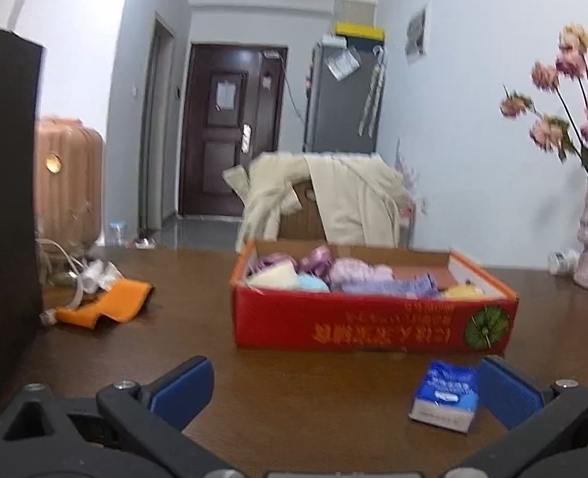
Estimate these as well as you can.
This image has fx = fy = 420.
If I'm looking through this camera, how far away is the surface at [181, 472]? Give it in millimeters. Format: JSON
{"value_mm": 62}
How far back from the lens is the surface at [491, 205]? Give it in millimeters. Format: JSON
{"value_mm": 1366}
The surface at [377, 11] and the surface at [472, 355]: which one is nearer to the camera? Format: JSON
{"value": "surface at [472, 355]"}
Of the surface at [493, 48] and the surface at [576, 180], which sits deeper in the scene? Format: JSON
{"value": "surface at [493, 48]"}
